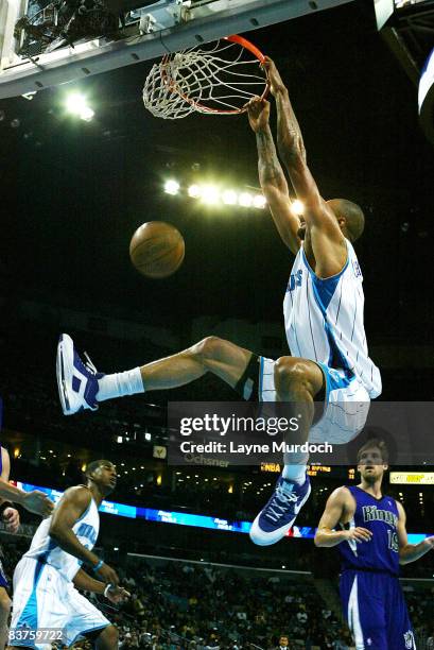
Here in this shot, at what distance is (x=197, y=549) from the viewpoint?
85.8 ft

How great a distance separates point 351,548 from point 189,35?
144 inches

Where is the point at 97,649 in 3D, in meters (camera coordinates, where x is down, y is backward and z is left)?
(2.58, -6.09, 0.96)

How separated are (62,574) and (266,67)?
417cm

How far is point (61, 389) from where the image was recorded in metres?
4.94

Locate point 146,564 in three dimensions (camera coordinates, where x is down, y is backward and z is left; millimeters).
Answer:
(7586, -24250, 2220)

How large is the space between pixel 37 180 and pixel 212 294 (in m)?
6.40

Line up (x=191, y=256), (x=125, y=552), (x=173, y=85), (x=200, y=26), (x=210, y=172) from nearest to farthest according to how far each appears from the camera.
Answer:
(x=200, y=26) → (x=173, y=85) → (x=210, y=172) → (x=191, y=256) → (x=125, y=552)

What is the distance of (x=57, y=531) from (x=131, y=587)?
16244 mm

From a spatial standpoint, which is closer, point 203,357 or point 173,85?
point 203,357

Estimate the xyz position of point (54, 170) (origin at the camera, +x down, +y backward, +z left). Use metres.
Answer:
(-3.68, -18.22, 3.87)

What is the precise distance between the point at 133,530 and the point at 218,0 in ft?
76.7

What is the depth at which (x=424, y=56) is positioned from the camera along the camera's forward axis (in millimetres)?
4688

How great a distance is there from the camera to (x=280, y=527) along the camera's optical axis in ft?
16.6

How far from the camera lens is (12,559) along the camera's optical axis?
760 inches

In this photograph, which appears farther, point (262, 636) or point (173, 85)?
point (262, 636)

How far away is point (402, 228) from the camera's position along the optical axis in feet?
60.6

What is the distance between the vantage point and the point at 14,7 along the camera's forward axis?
5.39 meters

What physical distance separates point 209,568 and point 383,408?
8.19m

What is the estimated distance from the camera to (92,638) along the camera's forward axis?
610 cm

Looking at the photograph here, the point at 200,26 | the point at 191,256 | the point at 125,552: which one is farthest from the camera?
the point at 125,552

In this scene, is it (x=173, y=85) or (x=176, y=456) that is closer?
(x=173, y=85)

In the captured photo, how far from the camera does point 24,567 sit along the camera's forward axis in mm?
6008
